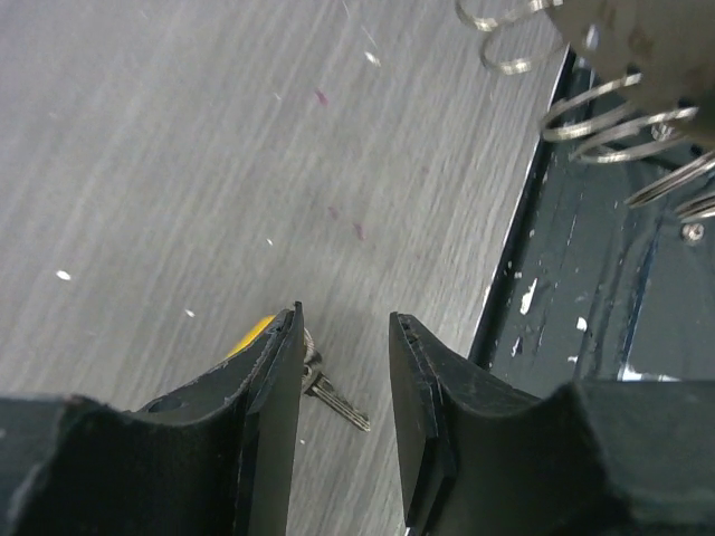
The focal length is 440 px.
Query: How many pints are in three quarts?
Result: 6 pints
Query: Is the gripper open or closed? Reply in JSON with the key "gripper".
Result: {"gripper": "open"}
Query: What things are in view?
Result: Gripper fingers, a yellow and metal key-like object, a grey surface, metal wire loops
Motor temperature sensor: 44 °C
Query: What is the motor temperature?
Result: 44 °C
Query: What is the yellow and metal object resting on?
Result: The grey surface
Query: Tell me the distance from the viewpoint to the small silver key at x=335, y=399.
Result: About 196 millimetres.
